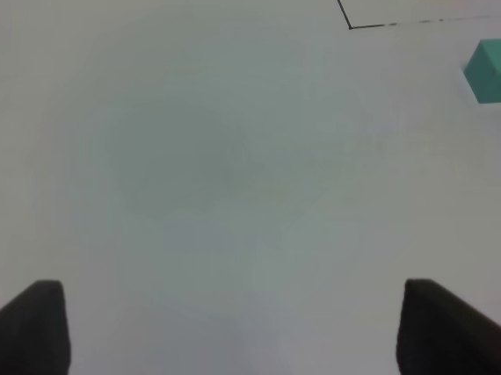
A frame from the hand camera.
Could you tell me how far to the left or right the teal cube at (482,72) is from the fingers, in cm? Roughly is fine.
Right: 22 cm.
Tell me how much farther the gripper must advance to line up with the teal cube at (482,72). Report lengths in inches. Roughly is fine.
14 in.
